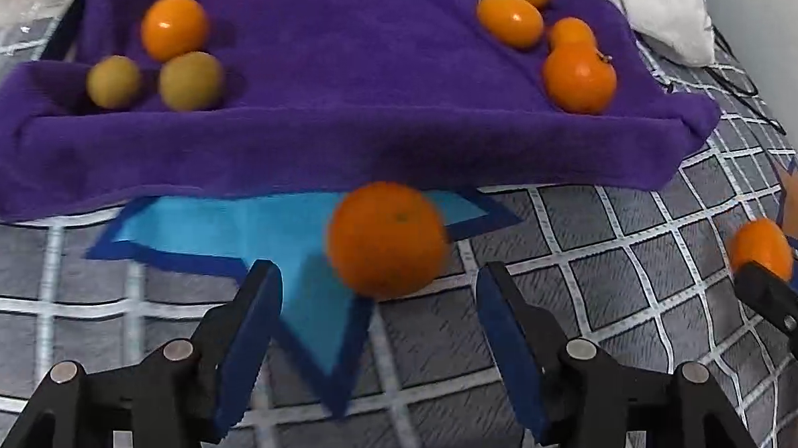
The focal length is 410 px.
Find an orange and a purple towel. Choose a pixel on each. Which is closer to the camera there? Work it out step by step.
Orange: pixel (387, 244), depth ≈ 12.6 cm
Purple towel: pixel (358, 56), depth ≈ 20.8 cm
Comparison: 12.6 < 20.8
Closer to the camera: orange
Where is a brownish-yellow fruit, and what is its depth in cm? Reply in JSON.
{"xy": [190, 81], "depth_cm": 15.6}
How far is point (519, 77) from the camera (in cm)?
22.3
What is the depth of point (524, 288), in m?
0.154
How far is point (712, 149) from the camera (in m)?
0.220
